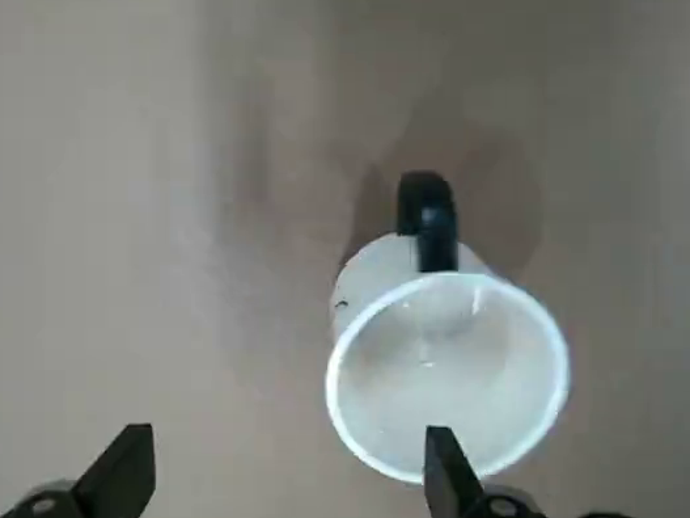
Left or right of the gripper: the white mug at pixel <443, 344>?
right

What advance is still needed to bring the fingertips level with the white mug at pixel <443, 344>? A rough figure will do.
13 cm

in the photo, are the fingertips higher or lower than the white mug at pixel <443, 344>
lower

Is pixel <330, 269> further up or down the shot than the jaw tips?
up

